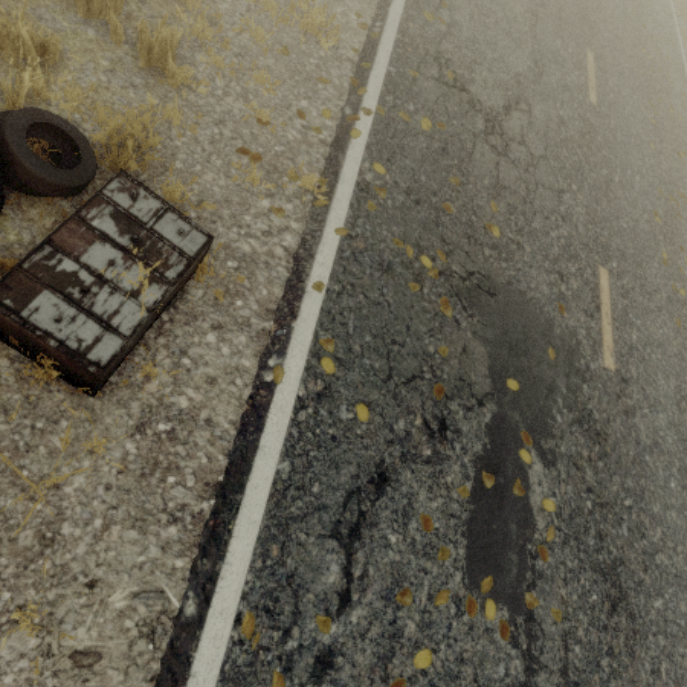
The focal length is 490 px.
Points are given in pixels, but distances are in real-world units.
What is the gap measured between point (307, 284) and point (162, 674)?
296 cm

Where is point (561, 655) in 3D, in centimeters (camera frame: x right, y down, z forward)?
(176, 254, 402)

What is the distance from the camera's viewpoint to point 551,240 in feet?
20.4

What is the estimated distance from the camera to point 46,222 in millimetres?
3437

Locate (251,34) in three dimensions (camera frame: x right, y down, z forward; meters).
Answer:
(-1.00, -3.27, 5.23)

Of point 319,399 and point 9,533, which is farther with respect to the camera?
point 319,399

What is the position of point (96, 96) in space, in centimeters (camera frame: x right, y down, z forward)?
(-207, -206, 402)

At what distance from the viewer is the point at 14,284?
270cm

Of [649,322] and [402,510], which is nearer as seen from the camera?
[402,510]

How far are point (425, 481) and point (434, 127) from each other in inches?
165

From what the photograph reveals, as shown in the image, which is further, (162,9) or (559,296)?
(559,296)

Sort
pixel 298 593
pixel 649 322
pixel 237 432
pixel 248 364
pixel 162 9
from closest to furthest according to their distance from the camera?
pixel 298 593
pixel 237 432
pixel 248 364
pixel 162 9
pixel 649 322

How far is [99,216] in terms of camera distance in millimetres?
3112

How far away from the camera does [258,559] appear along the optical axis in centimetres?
318

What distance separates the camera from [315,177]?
472 cm

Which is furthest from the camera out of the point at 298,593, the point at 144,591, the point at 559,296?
the point at 559,296

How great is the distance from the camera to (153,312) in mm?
3114

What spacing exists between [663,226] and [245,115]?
6789 mm

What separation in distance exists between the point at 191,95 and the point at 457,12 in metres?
4.76

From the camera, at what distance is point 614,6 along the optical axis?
10.7 metres

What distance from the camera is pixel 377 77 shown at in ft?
19.2

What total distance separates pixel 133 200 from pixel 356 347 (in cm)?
206

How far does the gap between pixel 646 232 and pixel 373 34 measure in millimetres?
4891
